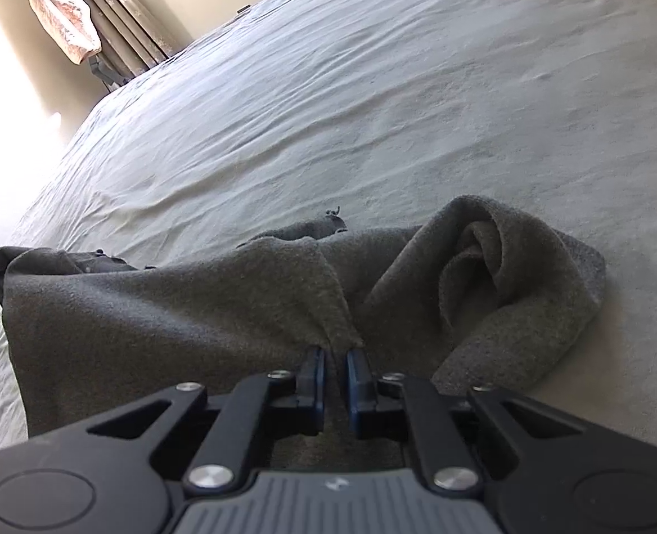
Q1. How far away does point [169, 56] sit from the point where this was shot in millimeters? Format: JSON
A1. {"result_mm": 2154}

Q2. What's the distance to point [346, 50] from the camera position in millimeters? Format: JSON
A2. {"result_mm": 494}

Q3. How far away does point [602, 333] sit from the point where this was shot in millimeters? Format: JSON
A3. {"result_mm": 152}

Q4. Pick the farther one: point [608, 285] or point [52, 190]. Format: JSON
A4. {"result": "point [52, 190]"}

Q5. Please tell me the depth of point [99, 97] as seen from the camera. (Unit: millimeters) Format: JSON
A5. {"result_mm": 2164}

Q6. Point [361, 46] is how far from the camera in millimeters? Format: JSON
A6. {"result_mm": 479}

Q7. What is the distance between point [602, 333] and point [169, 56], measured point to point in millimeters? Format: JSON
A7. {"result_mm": 2610}

